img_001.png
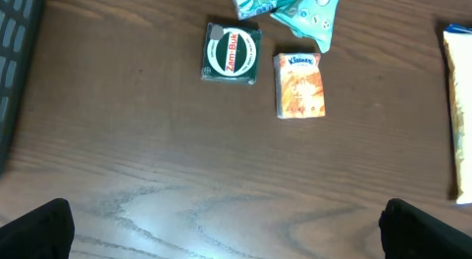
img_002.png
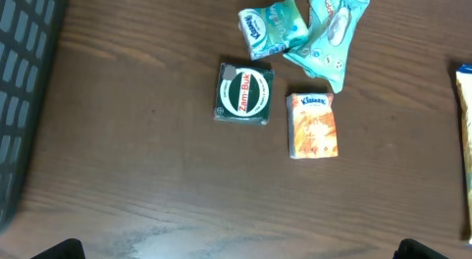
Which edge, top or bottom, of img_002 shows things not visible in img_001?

Top

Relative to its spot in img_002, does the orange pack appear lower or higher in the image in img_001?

Higher

